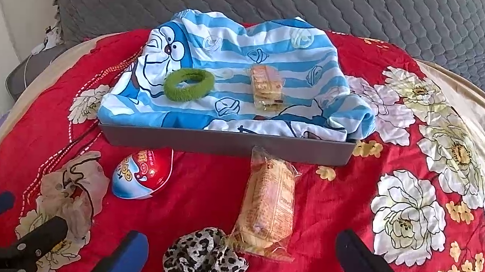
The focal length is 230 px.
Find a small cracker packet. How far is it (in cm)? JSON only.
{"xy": [266, 88], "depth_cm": 27.1}
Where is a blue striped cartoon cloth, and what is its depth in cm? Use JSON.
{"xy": [245, 85], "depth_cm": 31.7}
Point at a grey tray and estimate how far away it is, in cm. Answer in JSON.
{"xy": [223, 144], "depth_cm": 23.7}
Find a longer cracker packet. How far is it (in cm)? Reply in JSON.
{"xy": [268, 207], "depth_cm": 17.0}
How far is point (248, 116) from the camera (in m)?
0.28
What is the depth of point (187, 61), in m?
0.36
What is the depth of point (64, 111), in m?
0.29
